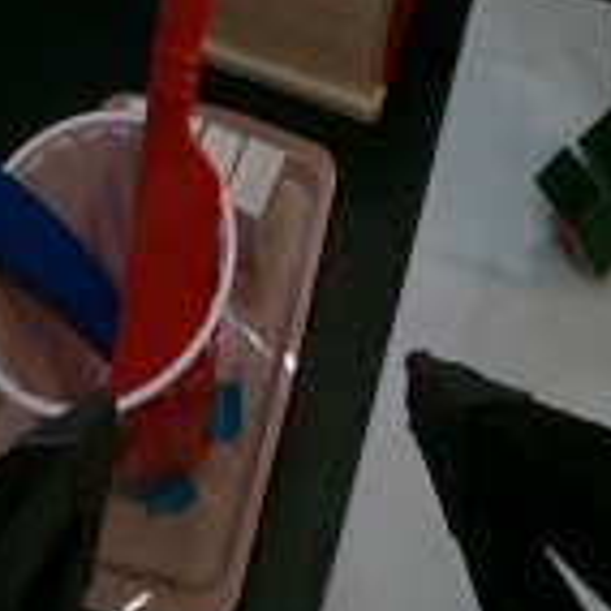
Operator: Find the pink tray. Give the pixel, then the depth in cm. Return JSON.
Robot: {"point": [217, 535], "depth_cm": 30.6}
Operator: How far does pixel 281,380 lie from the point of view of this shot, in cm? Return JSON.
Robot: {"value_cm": 33.3}
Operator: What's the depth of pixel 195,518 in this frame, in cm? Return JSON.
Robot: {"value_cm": 30.9}
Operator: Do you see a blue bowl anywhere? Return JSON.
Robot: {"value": false}
